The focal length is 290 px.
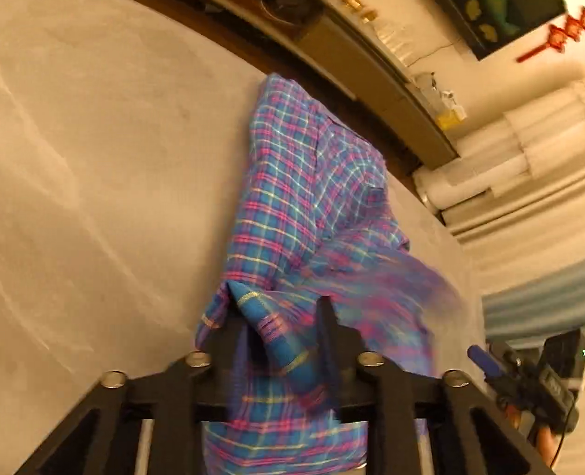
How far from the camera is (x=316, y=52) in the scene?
3.659ft

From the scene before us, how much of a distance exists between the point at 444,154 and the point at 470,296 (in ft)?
3.89

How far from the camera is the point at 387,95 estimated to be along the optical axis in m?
1.26

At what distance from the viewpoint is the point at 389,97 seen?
1267 millimetres

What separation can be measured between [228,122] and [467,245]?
1970mm

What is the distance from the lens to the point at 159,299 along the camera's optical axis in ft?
0.59

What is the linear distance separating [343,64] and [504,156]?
1178 millimetres

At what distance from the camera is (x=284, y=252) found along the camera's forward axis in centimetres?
22.1

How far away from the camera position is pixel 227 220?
23.6 cm

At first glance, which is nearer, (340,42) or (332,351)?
(332,351)

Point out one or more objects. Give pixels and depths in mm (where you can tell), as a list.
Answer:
- red hanging ornament (570, 30)
- pale grey carpet (54, 155): 156 mm
- plaid shirt (314, 182): 274 mm

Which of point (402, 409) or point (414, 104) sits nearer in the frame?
point (402, 409)

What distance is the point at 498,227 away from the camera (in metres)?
1.61

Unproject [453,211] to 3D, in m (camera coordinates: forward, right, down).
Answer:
(1.894, 1.198, -0.188)

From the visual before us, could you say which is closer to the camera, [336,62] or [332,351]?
[332,351]

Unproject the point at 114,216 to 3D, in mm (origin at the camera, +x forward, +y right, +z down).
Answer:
(176, -126, -15)

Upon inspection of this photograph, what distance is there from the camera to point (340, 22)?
3.203 ft

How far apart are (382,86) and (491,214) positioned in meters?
1.20
